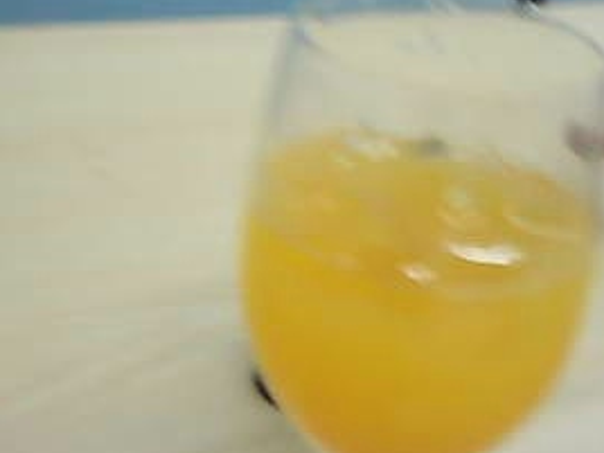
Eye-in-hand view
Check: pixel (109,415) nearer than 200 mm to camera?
no
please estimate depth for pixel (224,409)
approx. 407 mm
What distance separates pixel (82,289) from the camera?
approx. 466 mm
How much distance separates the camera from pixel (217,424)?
approx. 398 mm
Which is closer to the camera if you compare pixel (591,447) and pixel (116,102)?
pixel (591,447)
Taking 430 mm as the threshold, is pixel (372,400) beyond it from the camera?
no
